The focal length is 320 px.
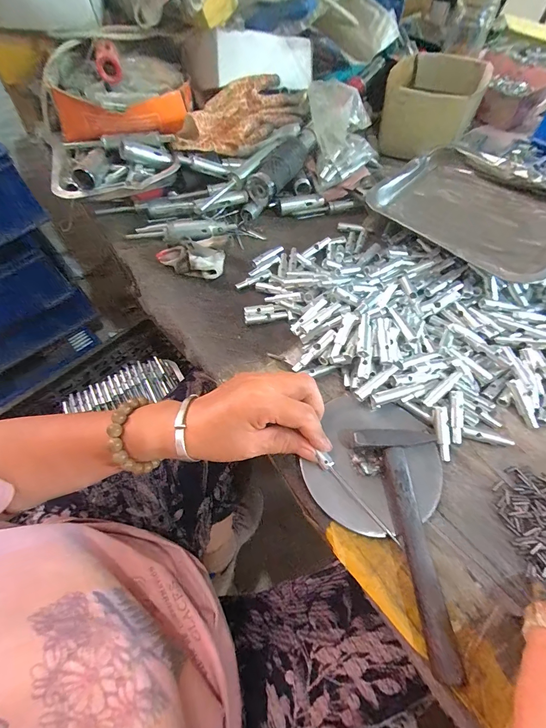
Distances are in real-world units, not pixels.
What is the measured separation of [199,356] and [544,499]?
0.358 m

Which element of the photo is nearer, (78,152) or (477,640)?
(477,640)

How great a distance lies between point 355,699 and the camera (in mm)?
300

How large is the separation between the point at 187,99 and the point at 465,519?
24.52 inches

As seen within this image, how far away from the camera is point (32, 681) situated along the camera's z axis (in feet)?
0.624

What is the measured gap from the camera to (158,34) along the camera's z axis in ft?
1.520

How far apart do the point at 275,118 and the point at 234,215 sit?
6.17 inches

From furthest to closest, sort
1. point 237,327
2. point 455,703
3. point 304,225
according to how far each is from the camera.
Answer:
point 304,225 → point 237,327 → point 455,703

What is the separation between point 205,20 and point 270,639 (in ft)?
2.602

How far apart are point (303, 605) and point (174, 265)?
44.7cm

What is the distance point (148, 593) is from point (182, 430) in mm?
182

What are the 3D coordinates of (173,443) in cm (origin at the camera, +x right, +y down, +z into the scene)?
(-8.5, 6.8, 27.6)

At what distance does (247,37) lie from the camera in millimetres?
454

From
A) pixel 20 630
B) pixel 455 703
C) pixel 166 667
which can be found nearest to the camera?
pixel 20 630

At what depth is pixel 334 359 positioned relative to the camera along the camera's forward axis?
333 millimetres

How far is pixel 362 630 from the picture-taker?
32.1cm

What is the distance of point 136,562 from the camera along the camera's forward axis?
0.334 m

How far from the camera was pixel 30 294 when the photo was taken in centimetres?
68.7

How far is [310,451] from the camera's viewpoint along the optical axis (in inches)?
11.28

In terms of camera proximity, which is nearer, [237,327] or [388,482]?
[388,482]

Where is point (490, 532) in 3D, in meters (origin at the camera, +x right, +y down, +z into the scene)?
(0.188, 0.146, 0.279)

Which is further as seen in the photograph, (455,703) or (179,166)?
(179,166)

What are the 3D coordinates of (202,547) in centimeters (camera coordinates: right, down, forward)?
(-10.3, 26.8, 47.3)
